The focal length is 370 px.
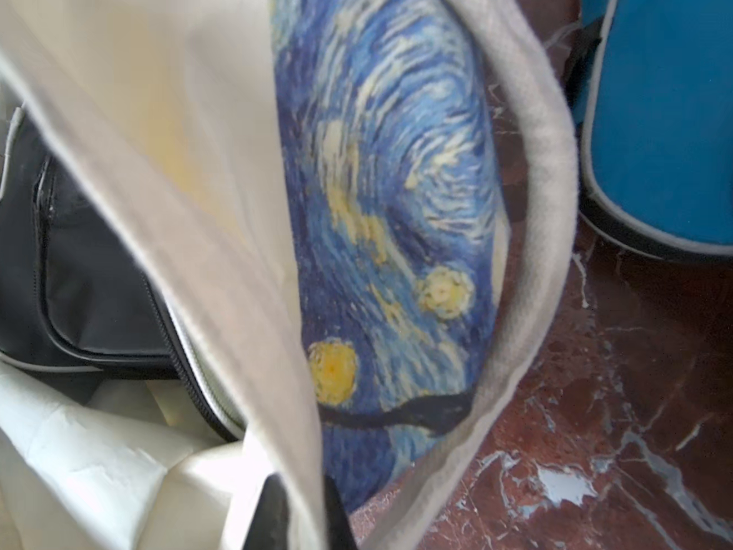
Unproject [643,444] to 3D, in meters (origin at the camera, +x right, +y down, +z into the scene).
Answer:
(0.119, 0.070, 0.190)

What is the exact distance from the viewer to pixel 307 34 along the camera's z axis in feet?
0.312

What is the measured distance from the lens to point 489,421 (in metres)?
0.175

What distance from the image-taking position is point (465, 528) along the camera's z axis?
0.625 ft

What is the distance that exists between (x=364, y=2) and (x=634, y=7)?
174 millimetres

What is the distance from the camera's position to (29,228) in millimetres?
155

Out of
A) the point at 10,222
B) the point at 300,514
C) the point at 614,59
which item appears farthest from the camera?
the point at 614,59

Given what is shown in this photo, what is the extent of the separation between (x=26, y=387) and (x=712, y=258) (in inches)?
11.63

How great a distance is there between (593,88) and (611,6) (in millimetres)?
44

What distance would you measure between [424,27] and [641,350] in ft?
0.565

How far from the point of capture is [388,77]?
104 millimetres

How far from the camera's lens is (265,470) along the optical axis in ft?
0.284

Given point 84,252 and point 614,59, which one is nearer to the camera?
point 84,252

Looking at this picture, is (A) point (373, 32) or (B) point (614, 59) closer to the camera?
(A) point (373, 32)

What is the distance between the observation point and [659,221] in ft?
0.602

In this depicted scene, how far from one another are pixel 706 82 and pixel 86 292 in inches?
11.04

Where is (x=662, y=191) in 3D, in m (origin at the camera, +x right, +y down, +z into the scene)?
(0.122, -0.033, 0.185)

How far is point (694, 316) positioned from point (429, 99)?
6.67 inches

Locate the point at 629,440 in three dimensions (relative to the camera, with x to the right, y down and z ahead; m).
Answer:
(0.114, 0.069, 0.191)

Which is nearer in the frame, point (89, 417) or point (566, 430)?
point (89, 417)

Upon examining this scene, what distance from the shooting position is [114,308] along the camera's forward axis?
14.6cm

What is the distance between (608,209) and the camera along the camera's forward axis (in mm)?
190

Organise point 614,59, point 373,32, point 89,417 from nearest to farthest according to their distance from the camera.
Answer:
point 373,32 < point 89,417 < point 614,59
